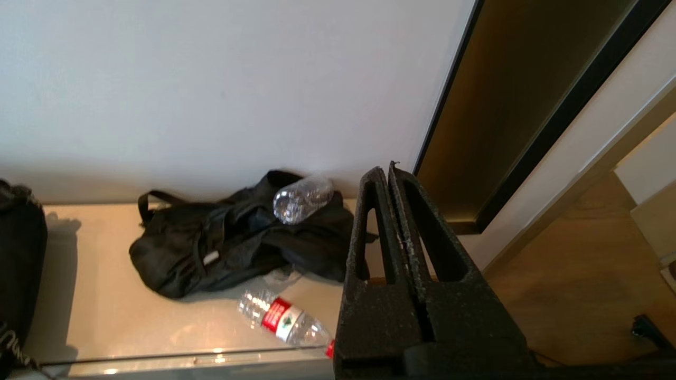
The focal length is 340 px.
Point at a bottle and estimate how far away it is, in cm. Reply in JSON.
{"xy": [271, 313], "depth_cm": 63.6}
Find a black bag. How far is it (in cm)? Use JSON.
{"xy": [22, 215], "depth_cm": 64.7}
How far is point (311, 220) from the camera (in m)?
0.656
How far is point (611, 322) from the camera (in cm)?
155.9
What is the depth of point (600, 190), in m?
1.952
